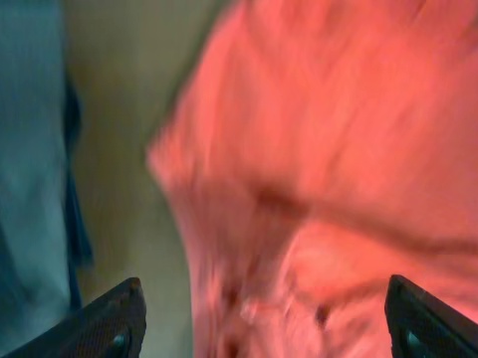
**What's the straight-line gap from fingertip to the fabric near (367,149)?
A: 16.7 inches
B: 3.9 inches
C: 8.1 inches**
C

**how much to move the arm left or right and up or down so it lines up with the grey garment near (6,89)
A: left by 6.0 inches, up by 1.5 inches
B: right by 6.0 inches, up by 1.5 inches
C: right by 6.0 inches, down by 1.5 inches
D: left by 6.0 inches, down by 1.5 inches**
A

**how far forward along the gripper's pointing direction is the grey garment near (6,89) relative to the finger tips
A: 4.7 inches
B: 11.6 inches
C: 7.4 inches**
A

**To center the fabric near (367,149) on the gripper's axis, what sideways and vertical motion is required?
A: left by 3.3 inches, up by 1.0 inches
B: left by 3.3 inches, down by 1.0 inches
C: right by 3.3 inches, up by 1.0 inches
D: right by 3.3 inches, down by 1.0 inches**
D

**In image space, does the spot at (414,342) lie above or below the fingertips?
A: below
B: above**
A

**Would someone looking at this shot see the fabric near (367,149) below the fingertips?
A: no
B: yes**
A

